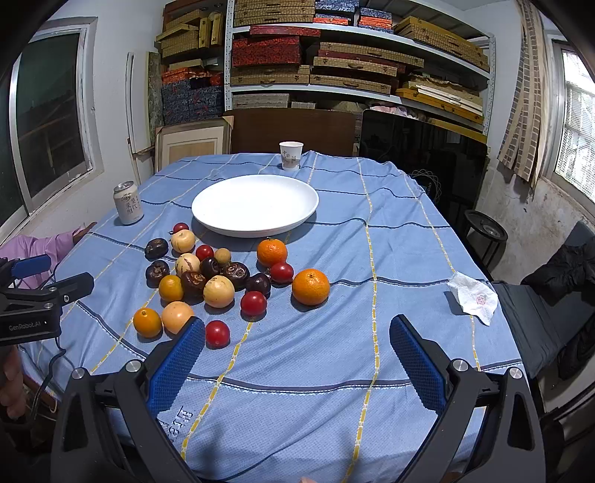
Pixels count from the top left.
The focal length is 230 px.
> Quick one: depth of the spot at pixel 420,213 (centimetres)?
47.6 cm.
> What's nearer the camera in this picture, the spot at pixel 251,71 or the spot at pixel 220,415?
The spot at pixel 220,415.
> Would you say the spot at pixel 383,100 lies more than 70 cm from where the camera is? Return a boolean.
True
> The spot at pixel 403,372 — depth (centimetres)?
20.3 cm.
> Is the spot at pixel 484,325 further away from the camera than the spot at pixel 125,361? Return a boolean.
True
